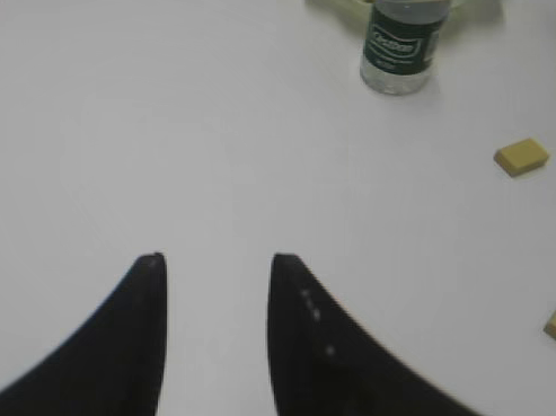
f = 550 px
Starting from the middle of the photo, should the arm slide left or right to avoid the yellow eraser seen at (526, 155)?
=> left
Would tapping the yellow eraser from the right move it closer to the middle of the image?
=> yes
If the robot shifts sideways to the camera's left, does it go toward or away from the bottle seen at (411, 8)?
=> away from
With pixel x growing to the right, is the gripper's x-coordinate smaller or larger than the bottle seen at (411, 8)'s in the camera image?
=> smaller
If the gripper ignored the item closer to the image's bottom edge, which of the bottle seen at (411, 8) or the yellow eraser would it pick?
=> the bottle
